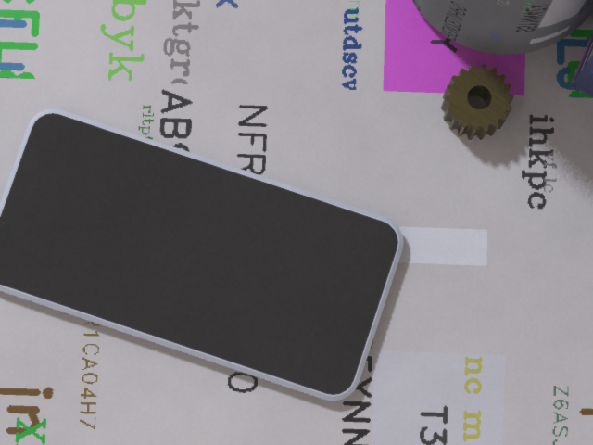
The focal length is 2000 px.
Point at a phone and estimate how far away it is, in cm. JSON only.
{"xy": [195, 254], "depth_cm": 72.0}
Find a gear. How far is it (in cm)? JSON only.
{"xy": [484, 89], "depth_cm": 72.0}
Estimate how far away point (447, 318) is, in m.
0.725
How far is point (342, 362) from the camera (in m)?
0.715
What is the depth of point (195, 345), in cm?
71.6
